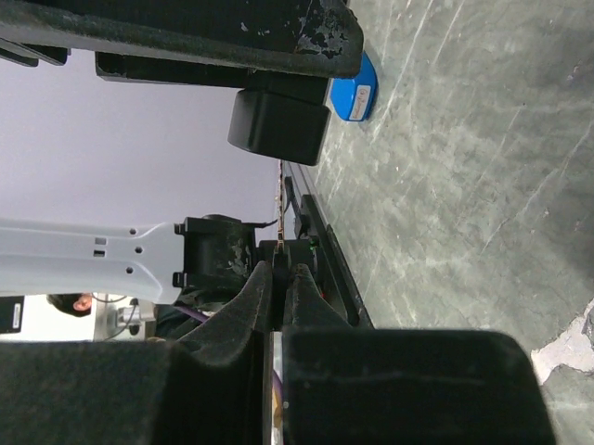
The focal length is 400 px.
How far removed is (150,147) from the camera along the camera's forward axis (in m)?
0.62

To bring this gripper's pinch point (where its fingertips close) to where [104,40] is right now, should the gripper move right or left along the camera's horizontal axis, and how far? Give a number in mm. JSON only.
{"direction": "left", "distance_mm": 35}

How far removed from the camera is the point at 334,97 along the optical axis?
32.5 cm

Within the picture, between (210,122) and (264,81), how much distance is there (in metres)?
0.54

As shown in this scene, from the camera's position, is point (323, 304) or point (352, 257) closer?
point (323, 304)

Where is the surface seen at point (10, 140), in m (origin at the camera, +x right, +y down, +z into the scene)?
(-0.410, -0.118, 0.577)

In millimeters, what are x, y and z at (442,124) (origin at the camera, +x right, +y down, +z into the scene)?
(77, -52, 212)

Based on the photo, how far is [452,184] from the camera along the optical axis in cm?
20.4

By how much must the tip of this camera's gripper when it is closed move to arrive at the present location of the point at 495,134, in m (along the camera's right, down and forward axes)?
(0.089, -0.056, 0.023)

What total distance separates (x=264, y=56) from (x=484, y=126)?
0.12 metres

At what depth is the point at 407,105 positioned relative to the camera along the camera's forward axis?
24.9cm

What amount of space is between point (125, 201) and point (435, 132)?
0.57 metres

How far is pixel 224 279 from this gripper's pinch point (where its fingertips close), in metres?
0.22

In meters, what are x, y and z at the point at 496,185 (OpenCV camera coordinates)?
(0.086, -0.016, 0.172)

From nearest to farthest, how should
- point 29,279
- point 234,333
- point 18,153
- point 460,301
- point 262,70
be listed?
point 234,333
point 262,70
point 460,301
point 29,279
point 18,153

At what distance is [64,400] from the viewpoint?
0.100 feet

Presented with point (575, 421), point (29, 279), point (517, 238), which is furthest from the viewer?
point (29, 279)

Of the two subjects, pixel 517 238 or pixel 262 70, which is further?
pixel 517 238

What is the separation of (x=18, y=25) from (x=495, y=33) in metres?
0.17

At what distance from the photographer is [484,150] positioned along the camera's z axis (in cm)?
18.0

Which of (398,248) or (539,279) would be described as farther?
(398,248)

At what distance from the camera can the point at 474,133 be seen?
185 mm

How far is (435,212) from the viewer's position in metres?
0.22

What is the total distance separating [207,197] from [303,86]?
0.61 m

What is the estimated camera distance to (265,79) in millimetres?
105

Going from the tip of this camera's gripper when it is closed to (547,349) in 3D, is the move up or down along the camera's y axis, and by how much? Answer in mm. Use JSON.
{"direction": "down", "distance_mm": 29}

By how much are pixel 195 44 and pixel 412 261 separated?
7.61 inches
